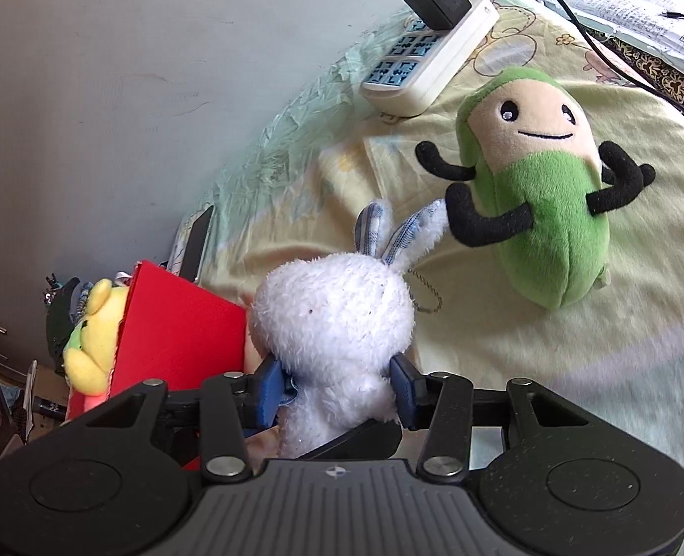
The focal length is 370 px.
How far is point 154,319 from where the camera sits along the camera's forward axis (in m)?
0.296

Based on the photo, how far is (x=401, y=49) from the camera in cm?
32.9

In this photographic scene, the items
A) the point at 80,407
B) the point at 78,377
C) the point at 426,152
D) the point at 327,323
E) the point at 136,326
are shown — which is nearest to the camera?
the point at 327,323

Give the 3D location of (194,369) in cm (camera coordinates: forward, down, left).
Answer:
(30.7, 8.3, 13.2)

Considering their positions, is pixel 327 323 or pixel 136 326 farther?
pixel 136 326

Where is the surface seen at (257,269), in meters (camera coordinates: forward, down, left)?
(0.406, -0.009, 0.094)

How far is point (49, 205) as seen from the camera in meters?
0.721

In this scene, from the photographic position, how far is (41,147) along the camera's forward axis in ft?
1.911

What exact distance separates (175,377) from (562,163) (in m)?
0.314

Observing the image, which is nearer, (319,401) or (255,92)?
(319,401)

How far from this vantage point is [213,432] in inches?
2.61

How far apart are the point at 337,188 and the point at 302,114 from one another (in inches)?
9.69

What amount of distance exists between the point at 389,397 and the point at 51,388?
1.504 m

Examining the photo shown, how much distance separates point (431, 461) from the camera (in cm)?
5.9

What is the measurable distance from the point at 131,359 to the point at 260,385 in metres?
0.219

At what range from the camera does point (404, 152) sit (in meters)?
0.308

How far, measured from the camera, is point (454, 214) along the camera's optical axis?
0.145 m

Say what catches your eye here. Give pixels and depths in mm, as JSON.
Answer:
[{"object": "rabbit", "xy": [338, 313], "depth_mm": 121}, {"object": "yellow plush", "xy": [94, 337], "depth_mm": 261}, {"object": "red box", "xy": [178, 321], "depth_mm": 317}]
